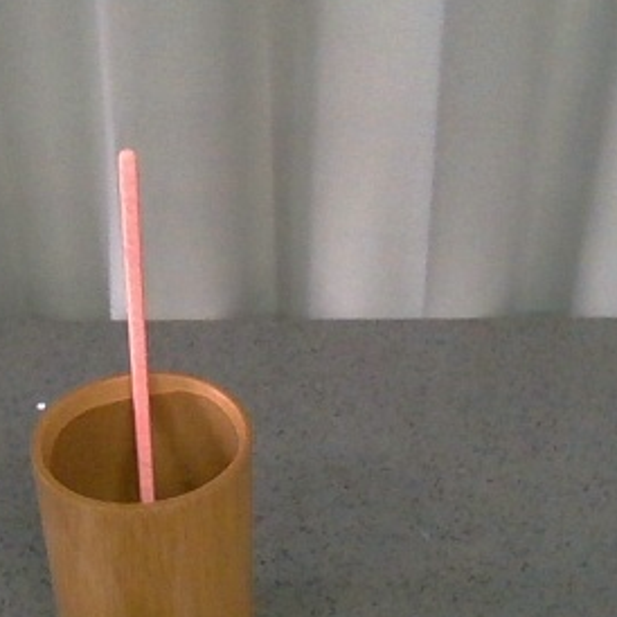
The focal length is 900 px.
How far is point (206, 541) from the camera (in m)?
0.32
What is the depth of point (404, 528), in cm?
47.3
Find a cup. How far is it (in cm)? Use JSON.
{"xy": [149, 577], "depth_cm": 32.1}
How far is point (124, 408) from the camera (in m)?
0.37
